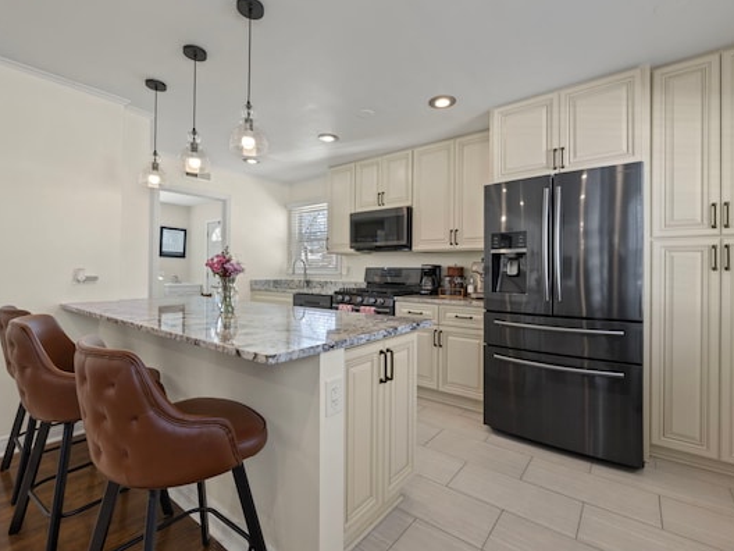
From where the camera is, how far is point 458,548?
1519 millimetres

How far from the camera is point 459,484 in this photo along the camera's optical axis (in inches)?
78.1

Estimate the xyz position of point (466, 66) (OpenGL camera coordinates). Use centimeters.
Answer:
(62, 129, -226)

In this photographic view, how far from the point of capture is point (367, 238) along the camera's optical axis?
406cm

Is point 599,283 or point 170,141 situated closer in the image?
point 599,283

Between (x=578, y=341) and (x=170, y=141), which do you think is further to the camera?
(x=170, y=141)

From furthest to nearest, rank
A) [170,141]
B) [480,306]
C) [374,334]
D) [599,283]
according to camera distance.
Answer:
[170,141] → [480,306] → [599,283] → [374,334]

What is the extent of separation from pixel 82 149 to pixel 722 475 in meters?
4.59

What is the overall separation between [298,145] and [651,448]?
3.78m

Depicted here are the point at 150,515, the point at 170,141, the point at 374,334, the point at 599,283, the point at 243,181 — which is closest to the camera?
the point at 150,515

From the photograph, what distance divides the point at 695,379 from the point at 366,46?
272 cm

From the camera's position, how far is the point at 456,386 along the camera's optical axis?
122 inches

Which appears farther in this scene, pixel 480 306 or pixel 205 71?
pixel 480 306

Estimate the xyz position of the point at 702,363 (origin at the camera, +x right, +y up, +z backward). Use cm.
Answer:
(195, -51, -206)

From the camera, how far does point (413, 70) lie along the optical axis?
7.67 ft

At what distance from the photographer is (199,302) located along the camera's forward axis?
273 centimetres

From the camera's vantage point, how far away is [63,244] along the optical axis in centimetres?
256

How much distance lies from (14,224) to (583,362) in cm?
367

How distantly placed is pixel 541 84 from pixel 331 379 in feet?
7.78

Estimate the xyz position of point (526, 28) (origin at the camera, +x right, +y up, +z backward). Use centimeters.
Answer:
(83, 129, -190)

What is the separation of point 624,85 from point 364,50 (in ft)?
5.31

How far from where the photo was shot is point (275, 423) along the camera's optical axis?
1357 millimetres

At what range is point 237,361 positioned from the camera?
1489mm
